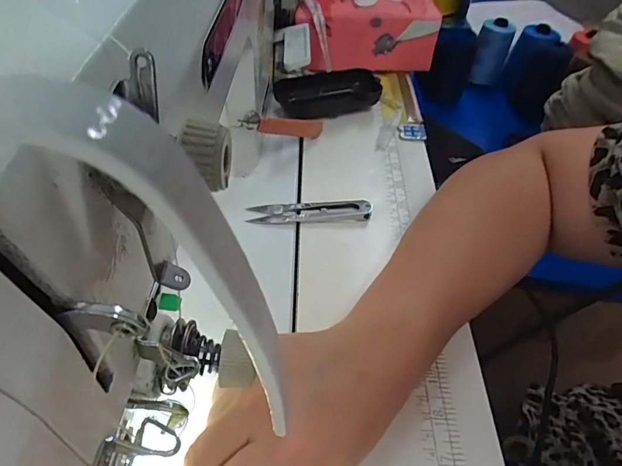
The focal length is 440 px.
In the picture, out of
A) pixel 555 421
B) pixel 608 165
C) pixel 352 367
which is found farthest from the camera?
pixel 555 421

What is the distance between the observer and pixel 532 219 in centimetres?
31.9

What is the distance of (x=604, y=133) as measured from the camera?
0.951 ft

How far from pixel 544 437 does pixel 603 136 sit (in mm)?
287

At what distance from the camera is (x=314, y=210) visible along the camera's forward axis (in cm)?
36.4

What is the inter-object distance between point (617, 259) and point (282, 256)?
226 mm

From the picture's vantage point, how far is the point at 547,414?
438mm

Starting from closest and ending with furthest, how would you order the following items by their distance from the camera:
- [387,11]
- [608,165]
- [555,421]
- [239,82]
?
[608,165]
[239,82]
[555,421]
[387,11]

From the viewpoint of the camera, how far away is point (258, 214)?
1.199 feet

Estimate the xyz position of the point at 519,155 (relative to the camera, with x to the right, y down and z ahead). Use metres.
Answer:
(0.155, -0.058, 0.331)

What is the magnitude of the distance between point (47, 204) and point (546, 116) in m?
0.67

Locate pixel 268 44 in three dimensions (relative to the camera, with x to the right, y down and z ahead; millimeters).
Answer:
(-43, -193, 445)

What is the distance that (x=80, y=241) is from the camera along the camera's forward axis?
3.43 inches

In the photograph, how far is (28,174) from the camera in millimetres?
75

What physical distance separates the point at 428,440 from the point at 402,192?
0.21m

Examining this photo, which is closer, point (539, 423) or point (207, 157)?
point (207, 157)

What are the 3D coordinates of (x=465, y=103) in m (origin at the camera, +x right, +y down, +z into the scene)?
(0.282, -0.239, 0.813)

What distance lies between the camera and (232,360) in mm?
148

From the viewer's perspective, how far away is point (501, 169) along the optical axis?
0.33 m

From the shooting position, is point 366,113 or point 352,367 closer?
point 352,367

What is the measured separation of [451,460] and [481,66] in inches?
32.37

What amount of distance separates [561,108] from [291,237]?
1.487 ft
